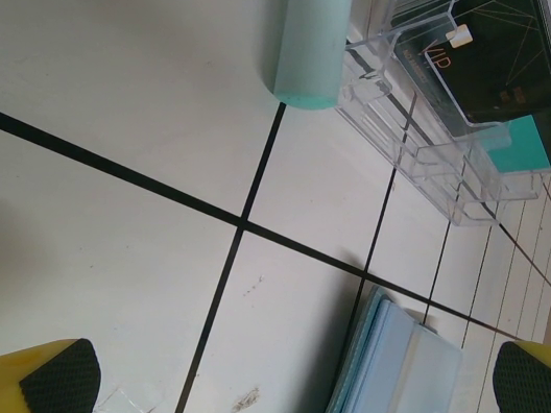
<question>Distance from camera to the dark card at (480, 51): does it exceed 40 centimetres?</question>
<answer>No.</answer>
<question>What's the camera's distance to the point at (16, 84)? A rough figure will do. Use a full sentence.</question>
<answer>The distance from the camera to the point at (16, 84) is 11 centimetres.</answer>
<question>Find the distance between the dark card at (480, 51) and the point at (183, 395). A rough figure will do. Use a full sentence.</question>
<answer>The actual distance between the dark card at (480, 51) and the point at (183, 395) is close to 19 centimetres.</answer>
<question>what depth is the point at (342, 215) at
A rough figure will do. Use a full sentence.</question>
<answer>The point at (342, 215) appears at a camera distance of 21 centimetres.</answer>
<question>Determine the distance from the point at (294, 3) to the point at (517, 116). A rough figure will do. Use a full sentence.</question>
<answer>Going straight from the point at (294, 3) to the point at (517, 116) covers 14 centimetres.</answer>
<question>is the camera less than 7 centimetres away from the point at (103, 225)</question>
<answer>No.</answer>
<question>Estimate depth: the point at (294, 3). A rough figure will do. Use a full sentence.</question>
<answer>The camera is separated from the point at (294, 3) by 15 centimetres.</answer>
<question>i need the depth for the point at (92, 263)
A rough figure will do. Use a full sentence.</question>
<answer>From where the picture was taken, the point at (92, 263) is about 12 centimetres away.</answer>
